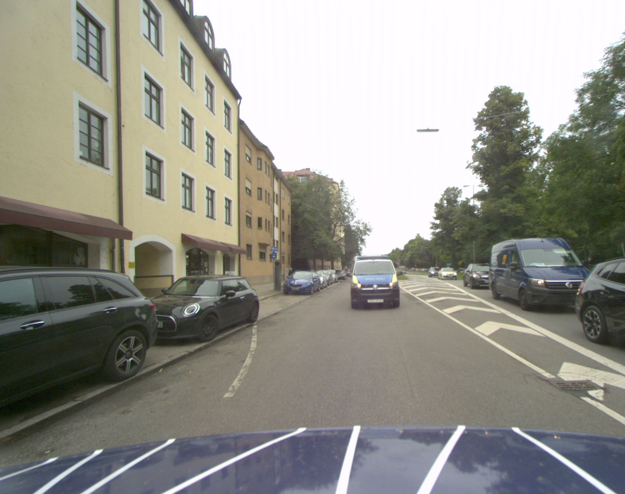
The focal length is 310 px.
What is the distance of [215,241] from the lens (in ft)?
69.1

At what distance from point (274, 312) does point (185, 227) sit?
319 inches

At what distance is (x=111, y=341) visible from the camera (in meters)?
4.57

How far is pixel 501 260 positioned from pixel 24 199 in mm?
15748

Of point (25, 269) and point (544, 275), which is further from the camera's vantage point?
point (25, 269)

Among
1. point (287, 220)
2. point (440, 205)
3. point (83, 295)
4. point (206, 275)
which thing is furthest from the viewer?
point (440, 205)

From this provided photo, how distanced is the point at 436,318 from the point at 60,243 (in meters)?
12.5

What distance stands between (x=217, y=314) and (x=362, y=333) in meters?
3.53

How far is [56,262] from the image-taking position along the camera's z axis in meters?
11.3

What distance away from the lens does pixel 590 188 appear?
49.1ft

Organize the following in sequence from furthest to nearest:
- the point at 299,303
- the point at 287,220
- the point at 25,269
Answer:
1. the point at 287,220
2. the point at 299,303
3. the point at 25,269

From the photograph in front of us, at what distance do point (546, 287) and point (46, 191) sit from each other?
15.0 metres

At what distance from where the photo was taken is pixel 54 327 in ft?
12.9

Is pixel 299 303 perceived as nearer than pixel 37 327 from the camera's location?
No

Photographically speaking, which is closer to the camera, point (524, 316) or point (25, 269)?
point (524, 316)

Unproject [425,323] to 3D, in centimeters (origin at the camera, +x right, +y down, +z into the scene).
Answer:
(329, 221, 839)

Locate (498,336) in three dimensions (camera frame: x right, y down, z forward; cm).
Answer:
(436, 206, 650)

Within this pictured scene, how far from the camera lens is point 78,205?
1131 centimetres

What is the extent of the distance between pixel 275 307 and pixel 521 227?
27.1 metres

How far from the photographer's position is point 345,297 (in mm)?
17272

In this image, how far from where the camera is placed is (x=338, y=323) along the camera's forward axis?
30.2 feet

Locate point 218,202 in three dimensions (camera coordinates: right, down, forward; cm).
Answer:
(-589, -283, 2169)

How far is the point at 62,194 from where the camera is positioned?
10818 mm
